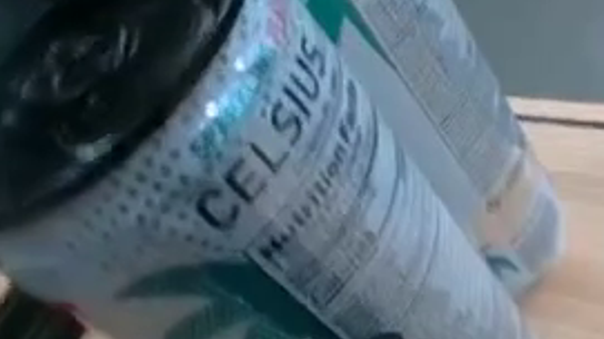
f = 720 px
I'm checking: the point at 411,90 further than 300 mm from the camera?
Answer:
no
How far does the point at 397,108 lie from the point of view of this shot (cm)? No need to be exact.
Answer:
17 cm
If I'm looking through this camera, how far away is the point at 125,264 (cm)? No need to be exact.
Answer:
10 cm
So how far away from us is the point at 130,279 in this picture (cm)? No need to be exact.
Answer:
10 cm
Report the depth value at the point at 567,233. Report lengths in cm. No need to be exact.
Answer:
23 cm
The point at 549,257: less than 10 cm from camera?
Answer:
no
